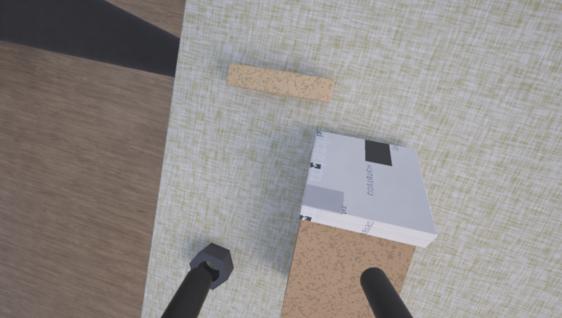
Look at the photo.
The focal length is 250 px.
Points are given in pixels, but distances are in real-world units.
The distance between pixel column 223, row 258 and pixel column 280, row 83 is 15cm.
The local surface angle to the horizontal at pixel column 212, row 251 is 90 degrees.
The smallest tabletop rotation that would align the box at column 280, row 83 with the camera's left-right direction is 10 degrees.
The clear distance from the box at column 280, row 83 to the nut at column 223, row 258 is 14cm.
